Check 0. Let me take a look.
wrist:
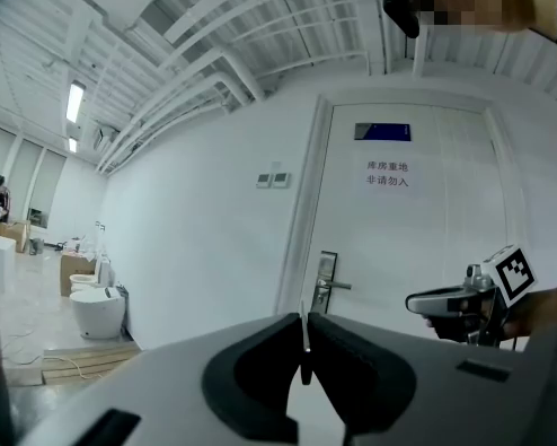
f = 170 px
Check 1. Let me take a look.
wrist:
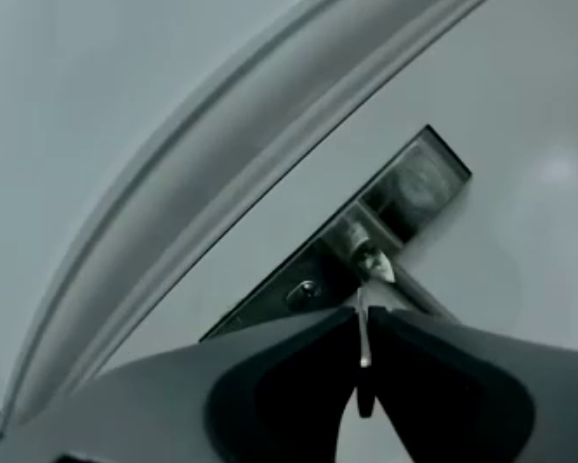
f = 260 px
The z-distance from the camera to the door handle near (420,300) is 25 cm.
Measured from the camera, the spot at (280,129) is 23 cm away.
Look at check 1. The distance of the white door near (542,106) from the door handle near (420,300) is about 27 cm.
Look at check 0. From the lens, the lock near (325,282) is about 68 cm away.
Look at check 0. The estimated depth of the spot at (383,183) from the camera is 66 cm.
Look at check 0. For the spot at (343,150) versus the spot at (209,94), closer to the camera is the spot at (343,150).
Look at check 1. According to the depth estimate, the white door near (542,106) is 18 cm from the camera.
